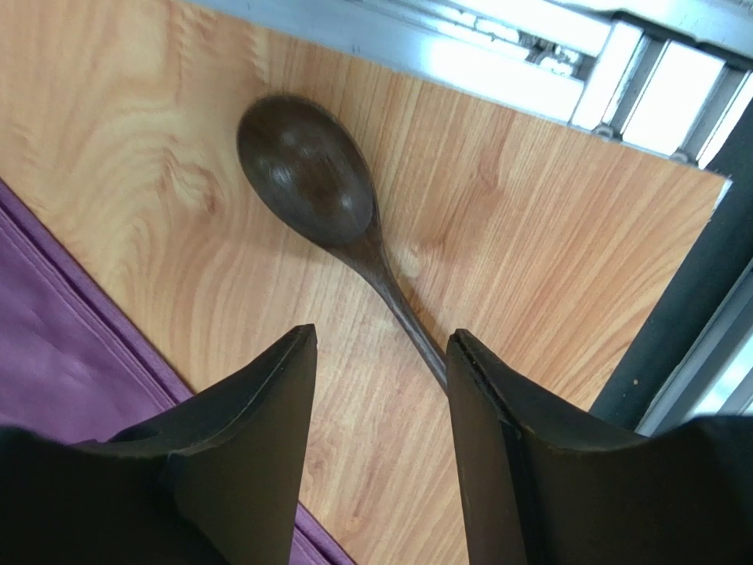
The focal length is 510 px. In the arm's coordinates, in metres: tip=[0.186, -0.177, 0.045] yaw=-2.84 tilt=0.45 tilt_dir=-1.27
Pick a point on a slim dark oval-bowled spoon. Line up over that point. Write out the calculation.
Slim dark oval-bowled spoon: pixel (298, 151)
Where the gripper would land: (380, 294)
Offset right in the image ~ -0.022 m
Offset up in the image ~ 0.052 m
Image right, in the arm's axes = (cos(yaw), sin(yaw)) = (cos(-2.84), sin(-2.84)) = (-0.955, -0.297)
Image up, in the arm's axes = (-sin(yaw), cos(yaw)) = (0.297, -0.955)
Move = offset right * image right + offset up * image up = -0.022 * (-0.955, -0.297) + 0.052 * (0.297, -0.955) = (0.036, -0.043) m
New position = tip + move = (0.186, -0.177) + (0.036, -0.043) = (0.222, -0.220) m
Length of the move = sqrt(0.036**2 + (-0.043)**2) = 0.056 m
Lined up already (within 0.02 m)? 0.056 >= 0.02, so no
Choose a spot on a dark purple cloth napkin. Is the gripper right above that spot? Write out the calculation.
Dark purple cloth napkin: pixel (16, 350)
Where the gripper would land: (380, 294)
Offset right in the image ~ -0.137 m
Offset up in the image ~ -0.022 m
Image right, in the arm's axes = (cos(yaw), sin(yaw)) = (cos(-2.84), sin(-2.84)) = (-0.955, -0.297)
Image up, in the arm's axes = (-sin(yaw), cos(yaw)) = (0.297, -0.955)
Move = offset right * image right + offset up * image up = -0.137 * (-0.955, -0.297) + (-0.022) * (0.297, -0.955) = (0.124, 0.062) m
New position = tip + move = (0.186, -0.177) + (0.124, 0.062) = (0.310, -0.115) m
Length of the move = sqrt(0.124**2 + 0.062**2) = 0.139 m
Lined up (within 0.02 m)? 0.139 >= 0.02, so no
